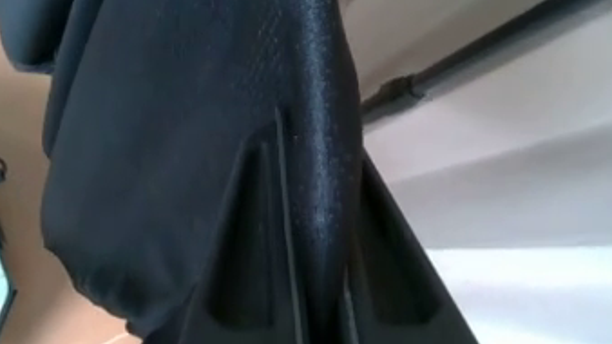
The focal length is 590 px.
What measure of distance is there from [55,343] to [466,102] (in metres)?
0.89

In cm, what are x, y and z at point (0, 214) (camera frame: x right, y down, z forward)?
(-60.7, 8.5, 110.3)

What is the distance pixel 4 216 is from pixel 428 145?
81.9cm

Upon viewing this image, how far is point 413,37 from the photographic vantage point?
33.87 inches

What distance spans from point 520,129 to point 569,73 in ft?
0.39

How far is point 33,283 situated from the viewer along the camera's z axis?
111.6cm

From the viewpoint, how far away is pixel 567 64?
0.68 m

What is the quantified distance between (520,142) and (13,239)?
93.6cm

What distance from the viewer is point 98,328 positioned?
115.8cm

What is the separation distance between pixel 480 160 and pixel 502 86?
142 millimetres

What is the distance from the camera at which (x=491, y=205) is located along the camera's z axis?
2.987ft

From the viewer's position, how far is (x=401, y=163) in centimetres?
107.8

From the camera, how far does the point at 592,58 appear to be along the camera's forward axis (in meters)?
0.64

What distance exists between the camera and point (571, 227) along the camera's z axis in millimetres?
793

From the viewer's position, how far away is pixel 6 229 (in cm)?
110.5

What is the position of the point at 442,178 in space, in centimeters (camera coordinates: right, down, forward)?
(22.3, 1.1, 98.7)

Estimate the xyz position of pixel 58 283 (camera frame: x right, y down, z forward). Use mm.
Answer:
(-500, 226, 1135)

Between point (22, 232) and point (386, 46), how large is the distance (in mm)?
787
